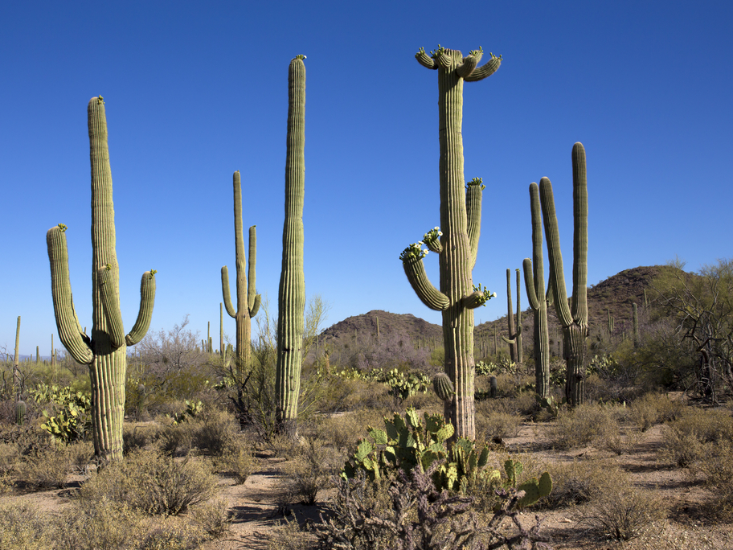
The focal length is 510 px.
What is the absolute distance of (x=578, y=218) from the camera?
1287 centimetres

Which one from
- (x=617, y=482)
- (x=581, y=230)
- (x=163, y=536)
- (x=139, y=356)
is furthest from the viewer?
(x=139, y=356)

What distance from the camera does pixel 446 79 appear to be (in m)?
8.35

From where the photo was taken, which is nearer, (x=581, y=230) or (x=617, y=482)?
(x=617, y=482)

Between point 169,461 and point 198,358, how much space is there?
67.3 ft

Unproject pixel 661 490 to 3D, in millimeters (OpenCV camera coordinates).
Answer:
(3777, 2768, 6597)

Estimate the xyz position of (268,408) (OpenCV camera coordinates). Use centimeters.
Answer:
(-204, 277, 1059)

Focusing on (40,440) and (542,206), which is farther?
(542,206)

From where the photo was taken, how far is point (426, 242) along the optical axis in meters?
7.51

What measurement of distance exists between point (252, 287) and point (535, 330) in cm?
810

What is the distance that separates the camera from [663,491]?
657cm

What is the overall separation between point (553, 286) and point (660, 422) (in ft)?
12.4

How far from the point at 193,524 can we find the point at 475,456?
3296 mm

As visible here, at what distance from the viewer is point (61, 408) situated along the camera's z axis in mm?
12332

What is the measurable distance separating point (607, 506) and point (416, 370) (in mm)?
21523

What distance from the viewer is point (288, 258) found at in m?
9.89

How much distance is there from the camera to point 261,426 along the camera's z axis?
10062 mm

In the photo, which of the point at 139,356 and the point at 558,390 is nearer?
the point at 558,390

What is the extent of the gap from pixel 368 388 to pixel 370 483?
12.3 metres

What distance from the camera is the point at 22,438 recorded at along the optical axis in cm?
986

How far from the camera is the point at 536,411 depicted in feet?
44.5

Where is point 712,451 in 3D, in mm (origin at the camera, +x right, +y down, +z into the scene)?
(5007, 2554, 7450)

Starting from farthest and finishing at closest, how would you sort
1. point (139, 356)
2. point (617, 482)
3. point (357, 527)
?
point (139, 356)
point (617, 482)
point (357, 527)
